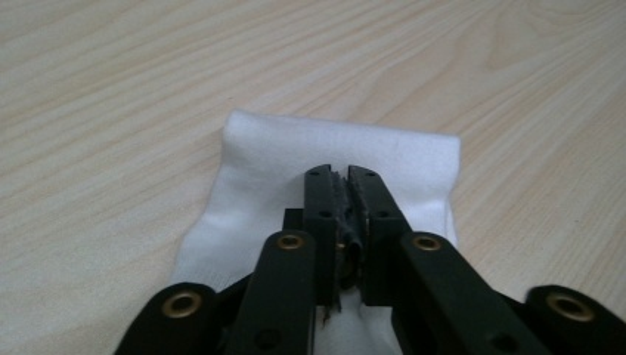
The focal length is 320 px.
Point (439, 151) — depth? Answer: roughly 4.7 in
How far does point (352, 311) lie from the point of view of this shot? Answer: roughly 3.3 in
Give the 3D distance separating point (439, 151) and point (107, 292). Answer: roughly 4.7 in
What's the distance to point (78, 157) from the camera position? Answer: roughly 4.4 in
Depth of point (0, 169) from the viewer? Answer: roughly 4.2 in
Camera-to-point (248, 227) range? Answer: roughly 4.1 in
